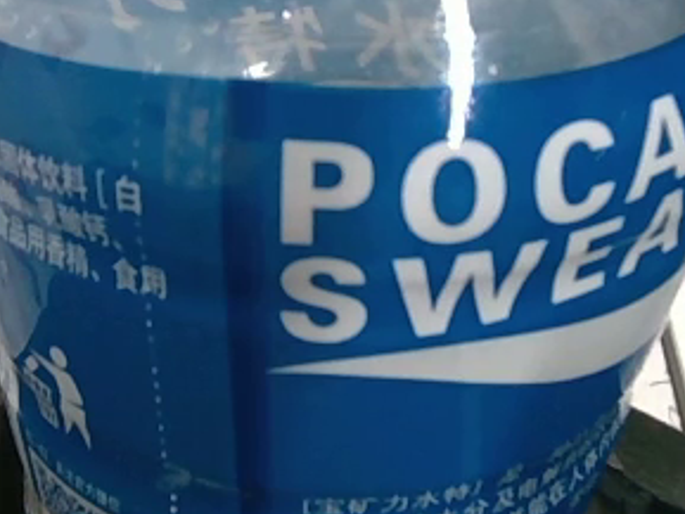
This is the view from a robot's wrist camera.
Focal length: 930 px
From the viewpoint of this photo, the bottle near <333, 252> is 58 millimeters away.
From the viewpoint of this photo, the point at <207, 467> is 67 millimeters away.
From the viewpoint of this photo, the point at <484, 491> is 70 millimeters away.
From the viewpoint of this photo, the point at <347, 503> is 67 millimeters away.
